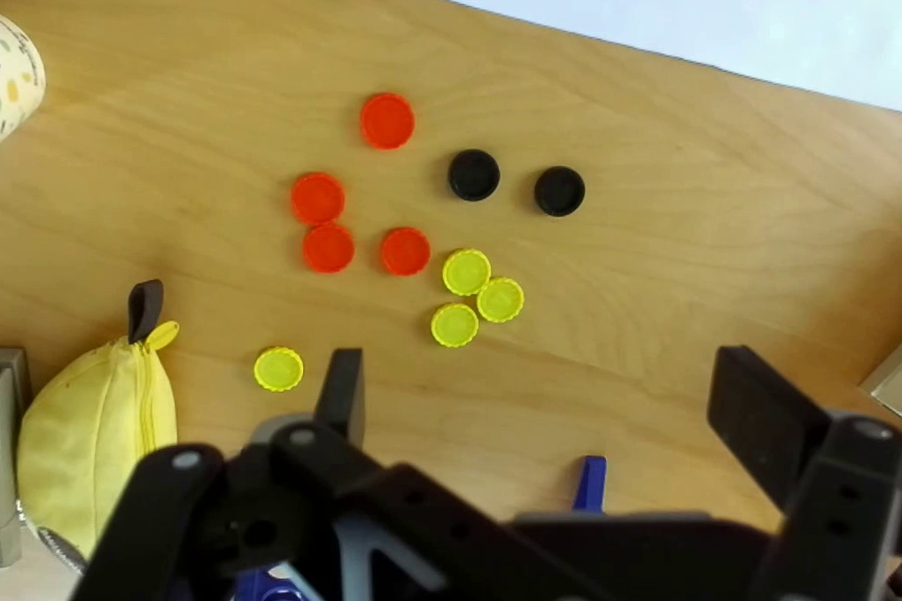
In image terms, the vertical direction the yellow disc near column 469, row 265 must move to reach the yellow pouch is down.
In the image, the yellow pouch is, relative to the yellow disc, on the left.
